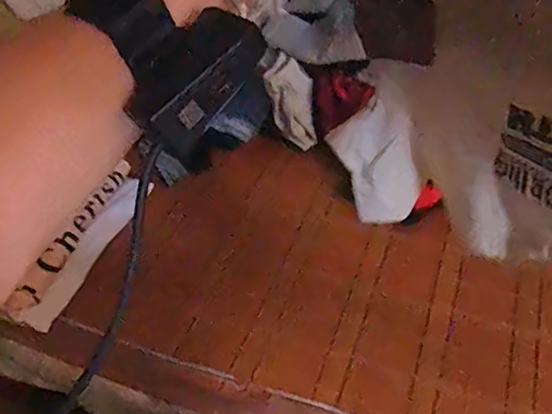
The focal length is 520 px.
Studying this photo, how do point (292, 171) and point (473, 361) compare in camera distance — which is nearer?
point (473, 361)

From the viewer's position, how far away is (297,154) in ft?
2.867

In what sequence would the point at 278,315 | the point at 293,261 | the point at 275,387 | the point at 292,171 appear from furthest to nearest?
the point at 292,171
the point at 293,261
the point at 278,315
the point at 275,387

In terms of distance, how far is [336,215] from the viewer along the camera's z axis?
785 mm

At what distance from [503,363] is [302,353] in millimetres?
236

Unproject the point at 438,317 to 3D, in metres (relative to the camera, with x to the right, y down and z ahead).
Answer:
(0.206, 0.140, 0.654)

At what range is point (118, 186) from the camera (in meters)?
0.799

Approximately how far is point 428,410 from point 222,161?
1.555 ft

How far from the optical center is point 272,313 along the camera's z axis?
655mm

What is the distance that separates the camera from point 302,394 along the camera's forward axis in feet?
1.919

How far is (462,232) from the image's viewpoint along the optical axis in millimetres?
734

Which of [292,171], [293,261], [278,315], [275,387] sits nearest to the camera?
[275,387]

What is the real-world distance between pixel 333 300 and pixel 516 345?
0.738 ft

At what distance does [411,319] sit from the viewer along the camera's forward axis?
653 millimetres

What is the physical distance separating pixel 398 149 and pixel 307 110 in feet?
1.238

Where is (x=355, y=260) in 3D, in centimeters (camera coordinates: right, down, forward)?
(11.2, 7.5, 72.4)

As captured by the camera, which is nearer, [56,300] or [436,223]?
[56,300]

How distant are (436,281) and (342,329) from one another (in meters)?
0.148

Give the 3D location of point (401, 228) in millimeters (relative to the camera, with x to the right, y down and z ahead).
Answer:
(185, 32, 761)

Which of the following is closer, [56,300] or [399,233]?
[56,300]

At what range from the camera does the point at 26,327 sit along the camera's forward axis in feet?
2.126

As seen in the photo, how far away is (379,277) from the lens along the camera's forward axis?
2.298 feet

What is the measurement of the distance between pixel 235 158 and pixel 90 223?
248mm
